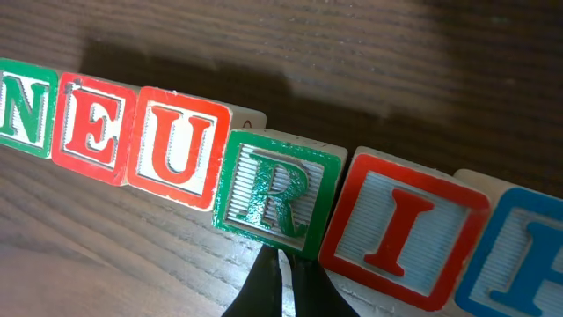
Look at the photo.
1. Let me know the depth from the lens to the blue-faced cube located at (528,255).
Approx. 0.059 metres.
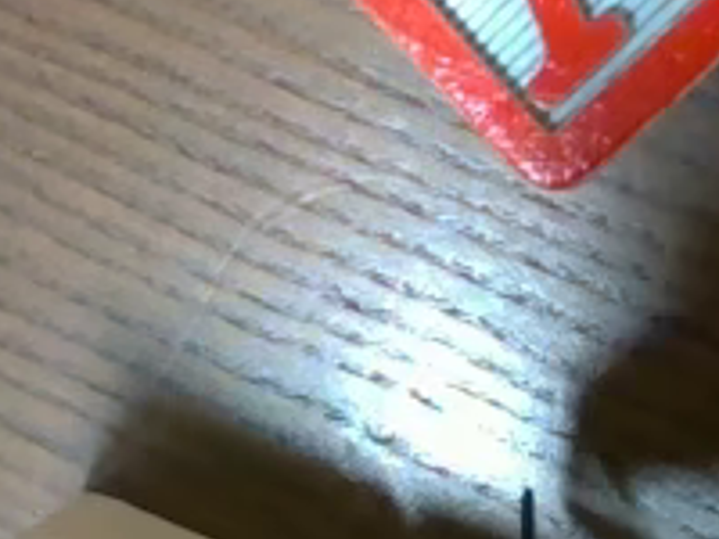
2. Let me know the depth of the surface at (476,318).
Approx. 0.111 metres.
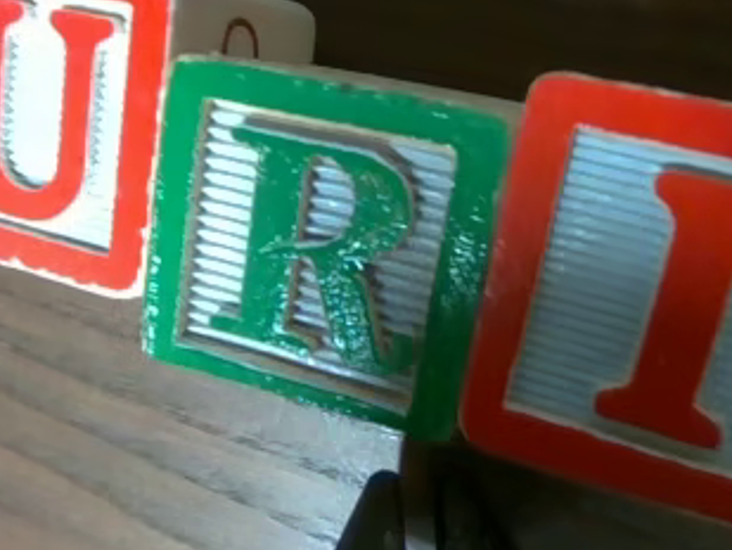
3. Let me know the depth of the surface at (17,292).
Approx. 0.117 metres.
